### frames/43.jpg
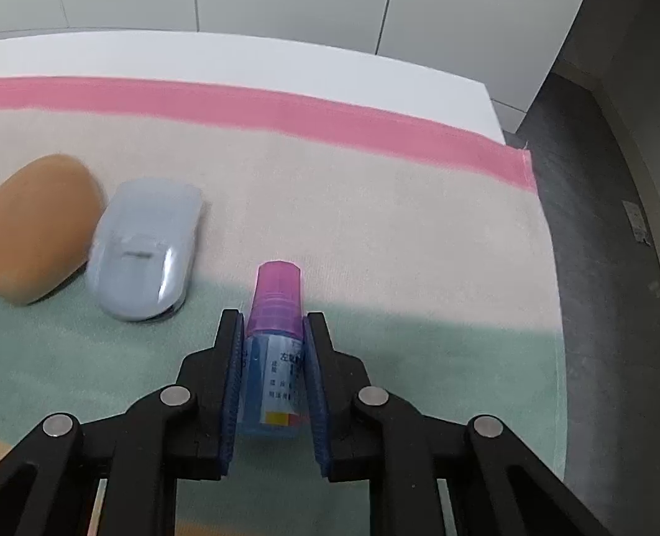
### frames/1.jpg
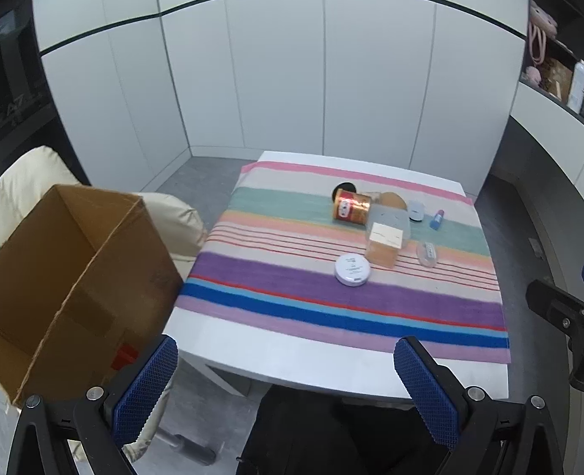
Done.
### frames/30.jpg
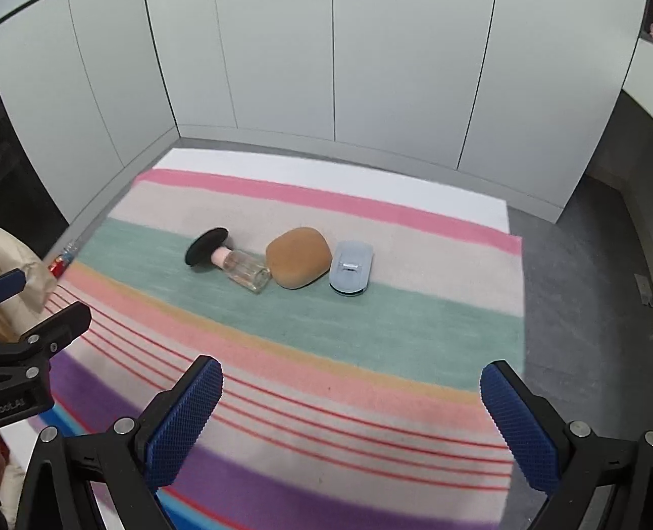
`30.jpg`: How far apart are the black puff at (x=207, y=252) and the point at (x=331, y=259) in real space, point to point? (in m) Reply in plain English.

The segment joining the black puff at (x=207, y=252) and the point at (x=331, y=259) has a length of 0.125 meters.

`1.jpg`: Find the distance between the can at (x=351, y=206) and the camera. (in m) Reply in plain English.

The distance from the camera to the can at (x=351, y=206) is 0.440 meters.

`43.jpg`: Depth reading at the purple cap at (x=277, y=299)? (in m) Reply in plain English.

Relative to the camera, the purple cap at (x=277, y=299) sits at a depth of 0.120 meters.

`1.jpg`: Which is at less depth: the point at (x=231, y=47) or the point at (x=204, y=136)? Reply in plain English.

Between the point at (x=231, y=47) and the point at (x=204, y=136), the one closer to the camera is the point at (x=231, y=47).

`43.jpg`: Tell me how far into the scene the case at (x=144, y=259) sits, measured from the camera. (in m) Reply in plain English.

The photo places the case at (x=144, y=259) at a depth of 0.121 meters.

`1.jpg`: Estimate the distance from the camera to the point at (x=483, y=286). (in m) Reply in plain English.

From the lens, the point at (x=483, y=286) is about 0.368 meters away.

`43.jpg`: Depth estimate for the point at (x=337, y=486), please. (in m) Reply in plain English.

The range from the camera to the point at (x=337, y=486) is 0.111 meters.

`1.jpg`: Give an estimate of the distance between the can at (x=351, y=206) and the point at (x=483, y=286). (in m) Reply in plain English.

Straight-line distance, the can at (x=351, y=206) to the point at (x=483, y=286): 0.287 meters.

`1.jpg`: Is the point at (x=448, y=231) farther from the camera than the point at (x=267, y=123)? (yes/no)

No

